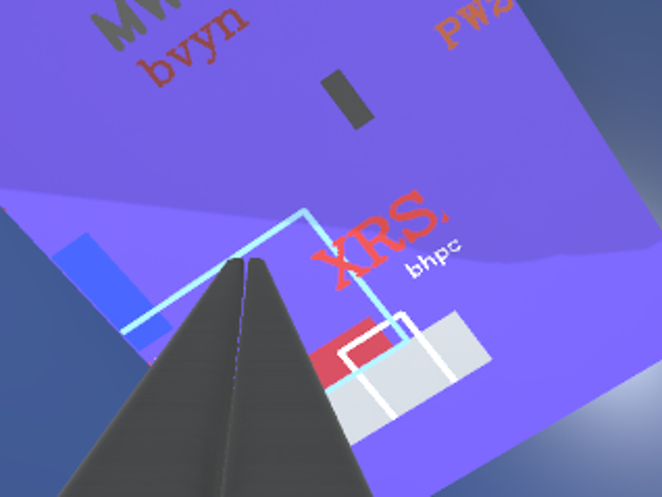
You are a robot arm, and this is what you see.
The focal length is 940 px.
<question>So how far away from us is the book at (x=300, y=115) in this picture?</question>
<answer>9.8 inches</answer>
<question>So how far away from us is the point at (x=536, y=473) in this picture?</question>
<answer>12.8 inches</answer>
<question>the depth at the point at (x=446, y=450)?</question>
<answer>11.9 inches</answer>
<question>What's the distance to the point at (x=32, y=77) from the camera position?</question>
<answer>9.4 inches</answer>
<question>How far away does the point at (x=346, y=383) sit from the point where this was shot?</question>
<answer>11.4 inches</answer>
<question>Can you measure the point at (x=346, y=383) to the book at (x=300, y=115)?</question>
<answer>3.4 inches</answer>
<question>Need to know the nearer one: the point at (x=508, y=15) or the point at (x=103, y=408).</question>
<answer>the point at (x=508, y=15)</answer>
<question>Give an estimate of the distance between the point at (x=508, y=15) and the point at (x=103, y=408).</question>
<answer>6.8 inches</answer>
